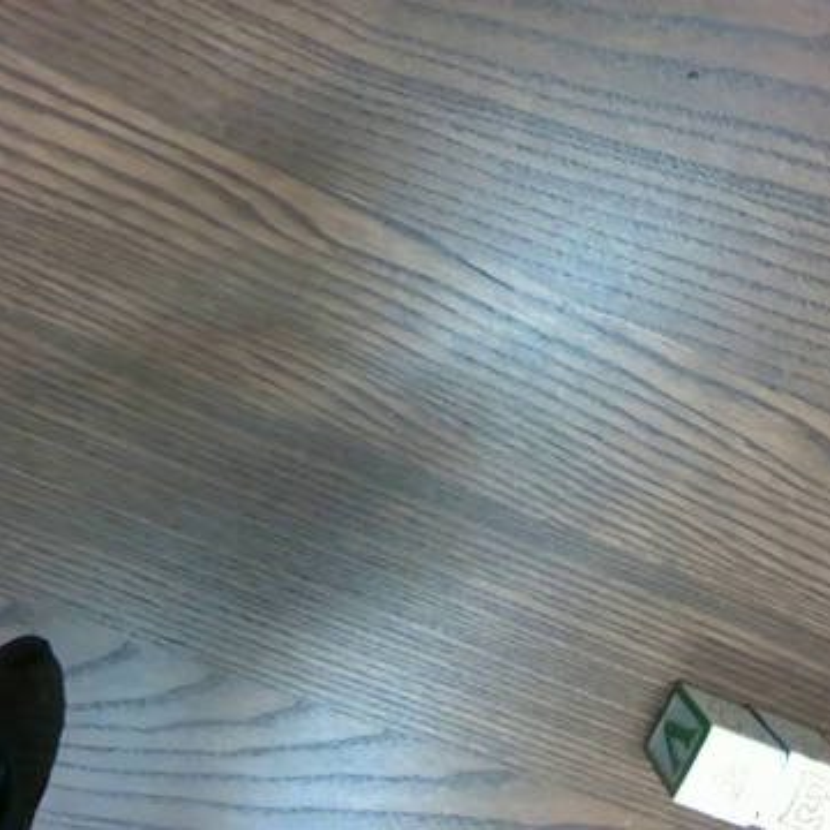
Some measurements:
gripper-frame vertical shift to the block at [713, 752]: down: 13.4 centimetres
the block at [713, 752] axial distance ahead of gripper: 10.1 centimetres
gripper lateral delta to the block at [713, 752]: right: 8.9 centimetres
